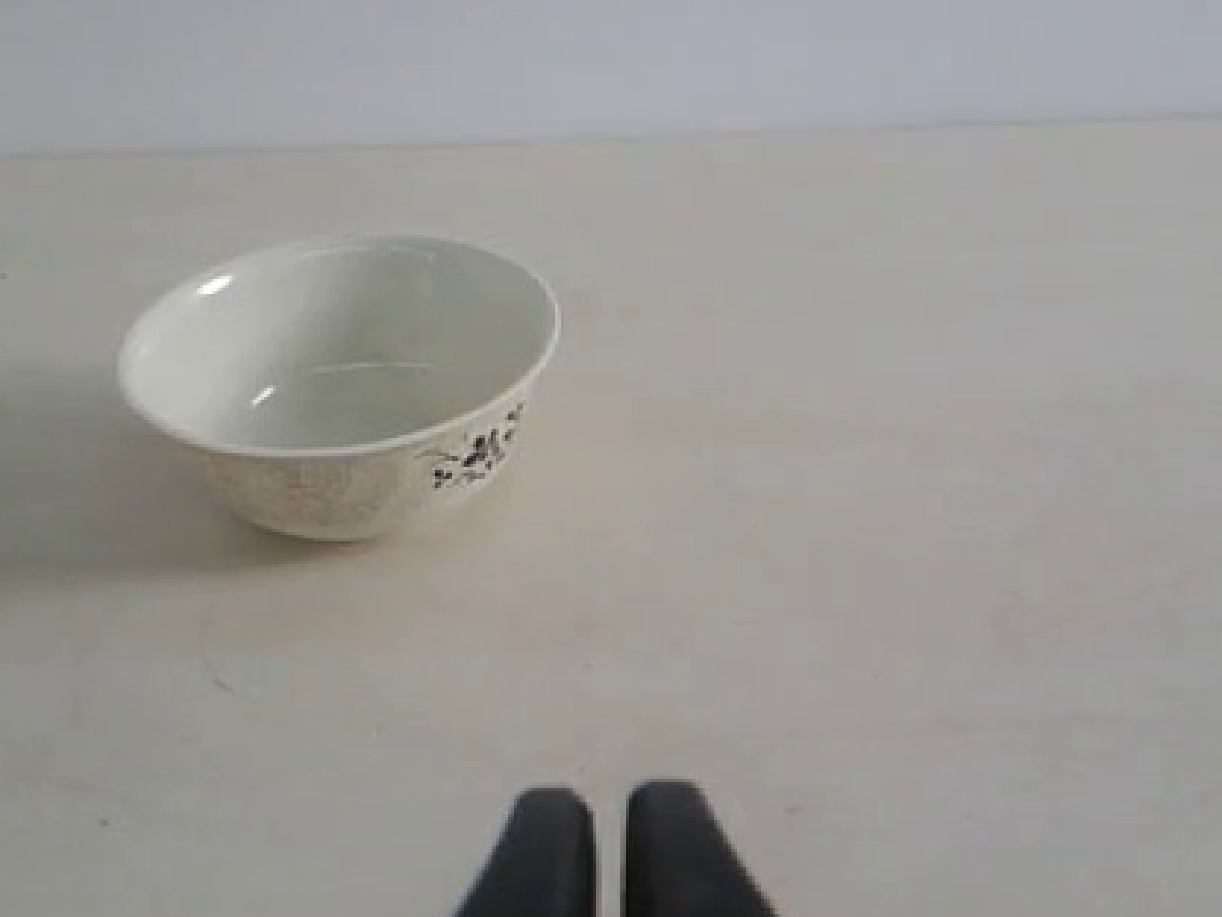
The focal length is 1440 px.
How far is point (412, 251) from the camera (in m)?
0.463
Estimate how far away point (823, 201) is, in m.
0.615
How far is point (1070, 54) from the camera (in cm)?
65.6
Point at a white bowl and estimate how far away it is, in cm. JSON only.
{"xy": [342, 383], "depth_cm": 47.3}
